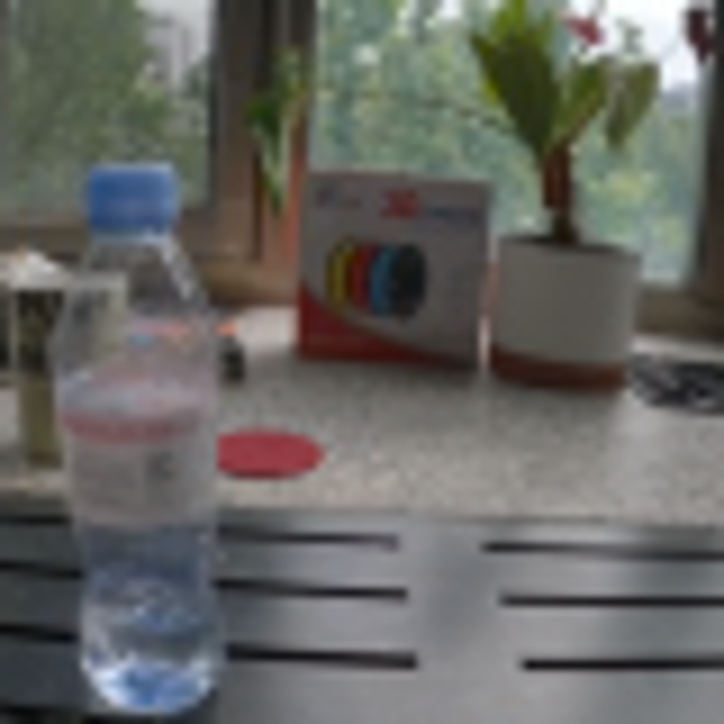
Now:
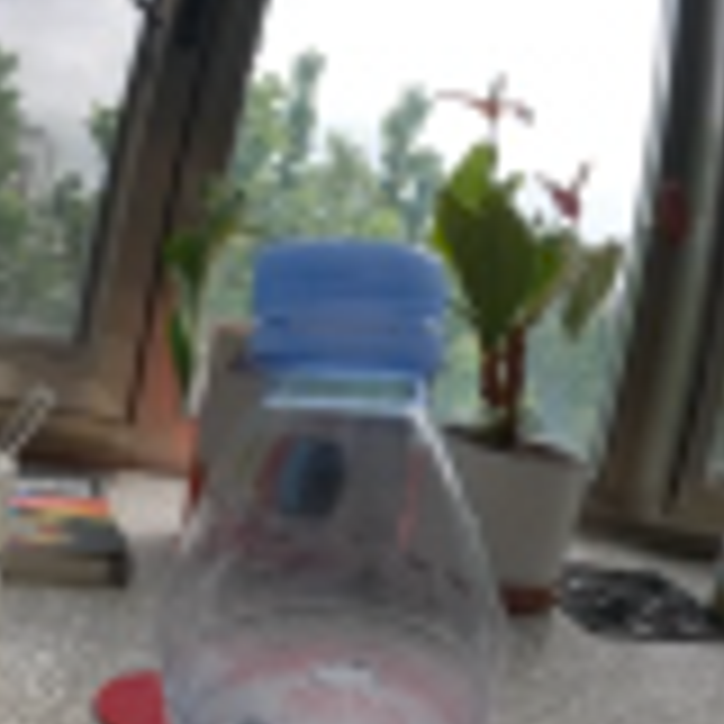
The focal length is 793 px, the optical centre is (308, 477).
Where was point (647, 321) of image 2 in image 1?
[720, 137]
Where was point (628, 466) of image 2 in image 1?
[722, 272]
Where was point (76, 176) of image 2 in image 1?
[180, 64]
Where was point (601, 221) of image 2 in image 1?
[667, 47]
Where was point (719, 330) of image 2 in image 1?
out of view
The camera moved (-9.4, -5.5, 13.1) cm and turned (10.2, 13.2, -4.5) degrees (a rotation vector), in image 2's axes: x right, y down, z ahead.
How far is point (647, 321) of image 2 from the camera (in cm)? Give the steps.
Match in image 1: (720, 137)
Lens distortion: too large to triangulate
Depth ≈ 112.2 cm
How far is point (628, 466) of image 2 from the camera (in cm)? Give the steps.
Match in image 1: (722, 272)
Lens distortion: too large to triangulate
Depth ≈ 116.2 cm
